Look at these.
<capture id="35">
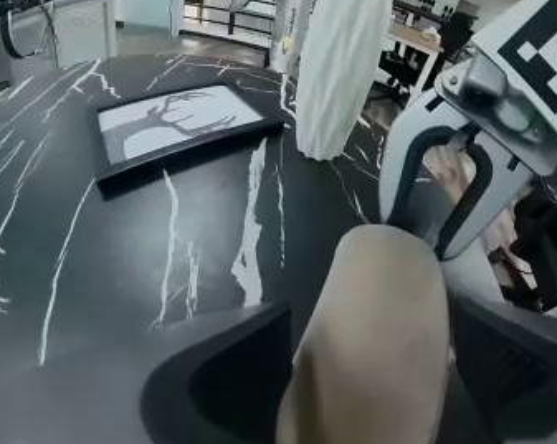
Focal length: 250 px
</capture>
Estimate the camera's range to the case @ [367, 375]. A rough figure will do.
9 cm
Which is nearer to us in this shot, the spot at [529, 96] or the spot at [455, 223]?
the spot at [529, 96]
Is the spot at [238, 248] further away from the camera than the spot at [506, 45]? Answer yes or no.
yes
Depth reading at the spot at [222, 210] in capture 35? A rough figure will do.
22 cm
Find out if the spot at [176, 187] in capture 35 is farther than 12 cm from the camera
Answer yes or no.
yes
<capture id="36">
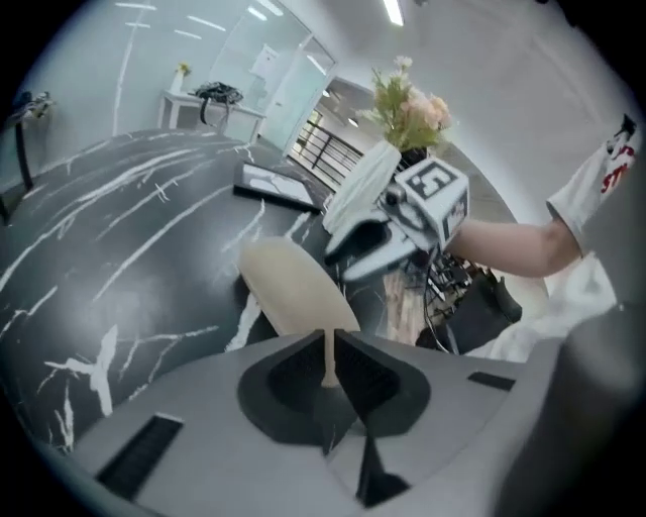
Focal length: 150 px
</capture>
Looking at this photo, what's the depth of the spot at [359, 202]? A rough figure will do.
28 cm
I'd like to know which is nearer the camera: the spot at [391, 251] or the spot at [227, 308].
the spot at [227, 308]
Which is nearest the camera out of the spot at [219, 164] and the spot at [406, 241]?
the spot at [406, 241]
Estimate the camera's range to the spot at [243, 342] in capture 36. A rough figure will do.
12 cm
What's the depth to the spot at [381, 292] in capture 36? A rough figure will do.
30 cm
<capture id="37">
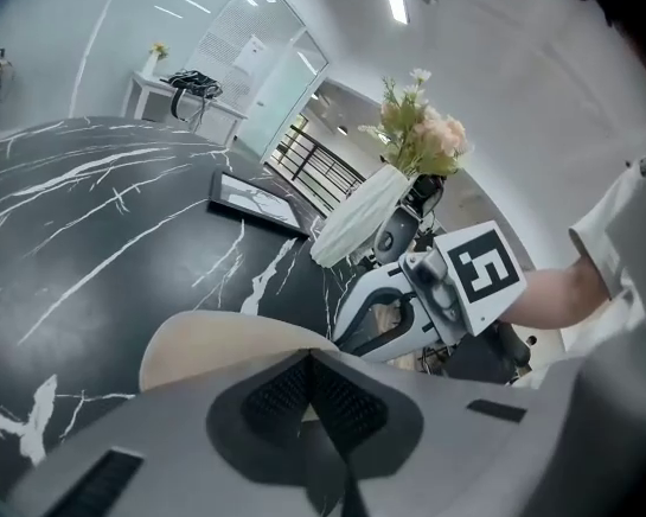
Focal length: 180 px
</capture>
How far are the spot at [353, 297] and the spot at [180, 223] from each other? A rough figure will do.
23 cm
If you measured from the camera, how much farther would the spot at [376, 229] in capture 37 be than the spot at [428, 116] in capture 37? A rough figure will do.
11 cm
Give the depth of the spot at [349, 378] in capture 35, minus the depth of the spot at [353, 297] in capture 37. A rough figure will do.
-10 cm
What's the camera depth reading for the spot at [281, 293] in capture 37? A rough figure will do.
22 cm
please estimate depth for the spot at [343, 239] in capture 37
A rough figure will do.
30 cm
